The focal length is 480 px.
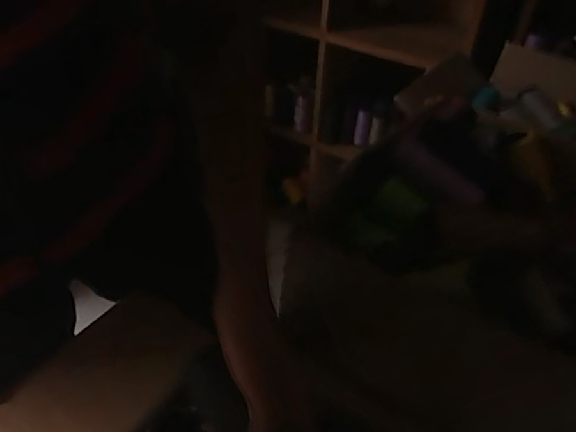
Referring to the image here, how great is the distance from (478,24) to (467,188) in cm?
61.0

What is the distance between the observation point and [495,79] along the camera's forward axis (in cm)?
93.6

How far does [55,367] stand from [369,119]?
0.998m

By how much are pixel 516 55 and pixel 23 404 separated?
0.940 metres

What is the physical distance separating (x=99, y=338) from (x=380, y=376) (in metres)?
0.280

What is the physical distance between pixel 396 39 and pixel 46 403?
3.454 feet

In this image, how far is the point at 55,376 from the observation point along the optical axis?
41.9cm

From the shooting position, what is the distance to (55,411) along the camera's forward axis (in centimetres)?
39.2

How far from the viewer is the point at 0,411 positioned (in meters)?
0.385

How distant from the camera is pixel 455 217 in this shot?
464 millimetres

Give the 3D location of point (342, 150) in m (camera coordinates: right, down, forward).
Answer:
(0.151, -0.182, 1.312)

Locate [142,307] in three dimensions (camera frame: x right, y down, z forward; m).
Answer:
(-0.141, 0.088, 0.474)

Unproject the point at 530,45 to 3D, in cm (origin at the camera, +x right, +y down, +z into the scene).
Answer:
(46.9, -33.0, 90.7)

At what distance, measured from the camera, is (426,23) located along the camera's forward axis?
1.061 m

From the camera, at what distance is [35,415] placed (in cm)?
38.8

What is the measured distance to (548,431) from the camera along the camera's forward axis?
4.357 feet

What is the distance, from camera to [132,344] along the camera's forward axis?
44.5 centimetres
